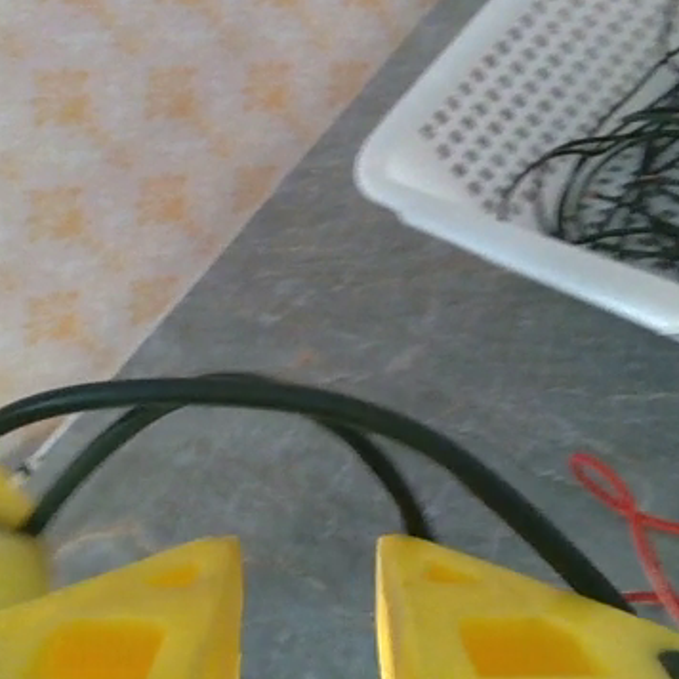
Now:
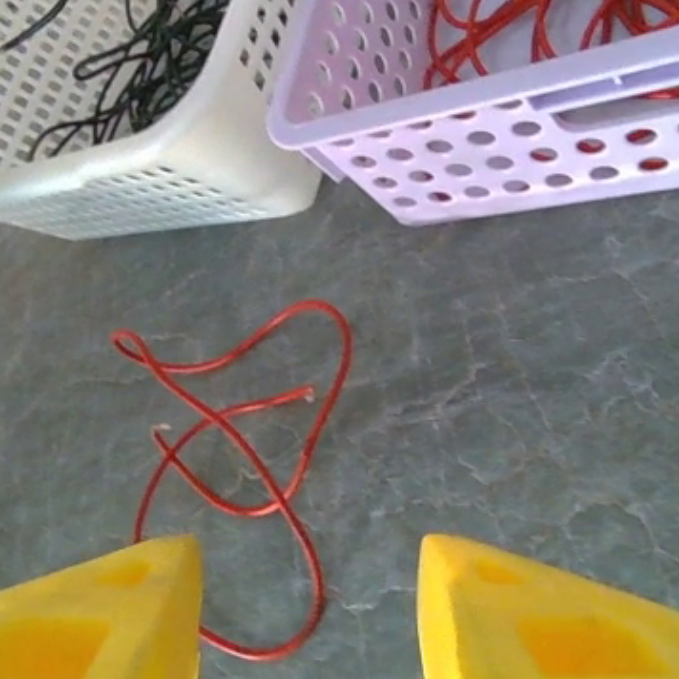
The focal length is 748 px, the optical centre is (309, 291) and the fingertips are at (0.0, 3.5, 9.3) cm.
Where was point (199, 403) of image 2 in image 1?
[654, 574]
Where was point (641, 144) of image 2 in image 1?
out of view
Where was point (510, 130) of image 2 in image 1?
out of view
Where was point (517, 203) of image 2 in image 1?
out of view
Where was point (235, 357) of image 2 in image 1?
out of view
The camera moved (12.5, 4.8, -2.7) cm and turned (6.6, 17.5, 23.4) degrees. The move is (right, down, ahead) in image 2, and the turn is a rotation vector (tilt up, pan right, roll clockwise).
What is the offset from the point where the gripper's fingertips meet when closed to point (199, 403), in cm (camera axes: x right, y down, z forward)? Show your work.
Same point in image 1: (654, 574)
Lens distortion: small
Corrected for the turn = (654, 574) rotated by (-6.6, -17.5, -23.4) degrees = (509, 531)
Shift in x = 509 - 199 = 310 px
Pixels from centre = 509 - 309 = 200 px
Depth = (focal length × move right - pixels from centre × move ahead) / shift = (748 × 12.5 - 200 × (-2.7)) / 310 = (9350 - (-540)) / 310 = 9890 / 310 = 31.9 cm
Right of the camera = (x - centre x) × depth / focal length = (199 - 309) × 31.9 / 748 = -4.7 cm
Down from the camera = (y - centre y) × depth / focal length = (403 - 291) × 31.9 / 748 = 4.8 cm
From the fingertips = (right, down, depth) - fingertips = (-4.7, 4.8, 31.9) - (0.0, 3.5, 9.3) = (-4.7, 1.3, 22.6) cm
Between the fingers? no
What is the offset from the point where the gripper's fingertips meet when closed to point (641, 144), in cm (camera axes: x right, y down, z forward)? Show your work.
Same point in image 1: out of view, so can't triangulate
Depth by eye ≈ 22.3 cm
Right of the camera = (x - centre x) × depth / focal length = (641 - 309) × 22.3 / 748 = 9.9 cm
Down from the camera = (y - centre y) × depth / focal length = (144 - 291) × 22.3 / 748 = -4.4 cm
From the fingertips = (right, down, depth) - fingertips = (9.9, -4.4, 22.3) - (0.0, 3.5, 9.3) = (9.9, -7.9, 13.0) cm
Between the fingers? no
